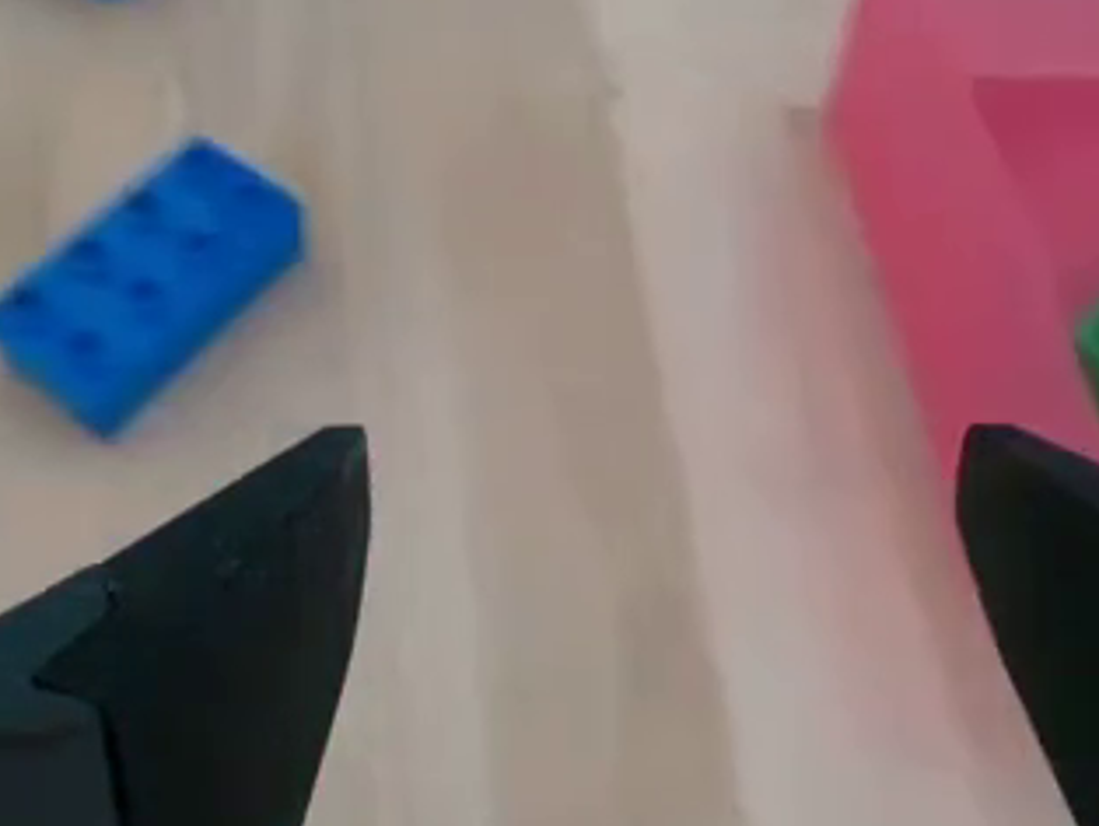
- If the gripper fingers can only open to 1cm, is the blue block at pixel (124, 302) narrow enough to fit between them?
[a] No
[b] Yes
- a
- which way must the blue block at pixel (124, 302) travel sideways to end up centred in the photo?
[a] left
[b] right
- b
